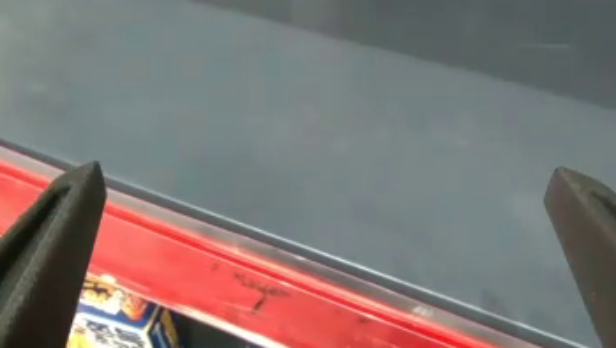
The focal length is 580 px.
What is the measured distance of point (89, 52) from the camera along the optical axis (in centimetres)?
31.9

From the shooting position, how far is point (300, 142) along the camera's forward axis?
11.20 inches

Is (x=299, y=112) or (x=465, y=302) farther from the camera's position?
(x=299, y=112)

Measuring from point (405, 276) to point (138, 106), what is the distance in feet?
0.515

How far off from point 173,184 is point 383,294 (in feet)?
0.347

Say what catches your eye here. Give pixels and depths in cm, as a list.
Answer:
- shelf [309,113]: 29.8 cm

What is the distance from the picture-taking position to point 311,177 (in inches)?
10.66

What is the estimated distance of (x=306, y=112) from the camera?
0.298 m

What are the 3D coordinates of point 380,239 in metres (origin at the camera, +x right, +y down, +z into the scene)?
(0.031, 0.028, 0.251)

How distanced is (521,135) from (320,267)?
0.131m

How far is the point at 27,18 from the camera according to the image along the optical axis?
0.334 m

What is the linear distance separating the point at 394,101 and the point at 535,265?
4.35 inches

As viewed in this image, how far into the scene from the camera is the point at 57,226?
9.8 centimetres

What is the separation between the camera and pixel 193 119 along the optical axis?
0.291 metres

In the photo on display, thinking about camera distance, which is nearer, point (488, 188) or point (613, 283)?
point (613, 283)

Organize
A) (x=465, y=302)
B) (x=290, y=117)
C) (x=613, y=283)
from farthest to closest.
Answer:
(x=290, y=117)
(x=465, y=302)
(x=613, y=283)

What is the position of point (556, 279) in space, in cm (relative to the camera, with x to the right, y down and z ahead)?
(10.2, 4.4, 24.0)

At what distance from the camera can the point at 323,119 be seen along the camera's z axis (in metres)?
0.296
